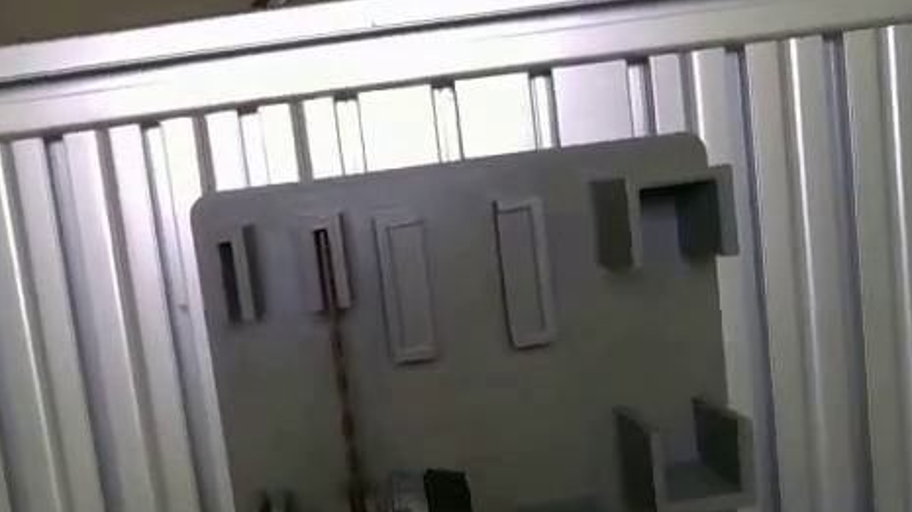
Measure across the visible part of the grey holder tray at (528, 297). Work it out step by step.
True size ≈ 20.5 cm
Edge pixels: (219, 399), (722, 357)
Size in the image = √((722 - 219)² + (399 - 357)²) = 505 px
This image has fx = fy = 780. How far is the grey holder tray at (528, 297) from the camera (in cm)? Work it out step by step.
Depth = focal length · true size / size in the image = 780 · 20.5 / 505 = 31.7 cm
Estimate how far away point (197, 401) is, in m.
0.323
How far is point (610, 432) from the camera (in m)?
0.316
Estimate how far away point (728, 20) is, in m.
0.309
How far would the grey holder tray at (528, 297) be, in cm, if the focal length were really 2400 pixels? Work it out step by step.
Depth = focal length · true size / size in the image = 2400 · 20.5 / 505 = 97.4 cm
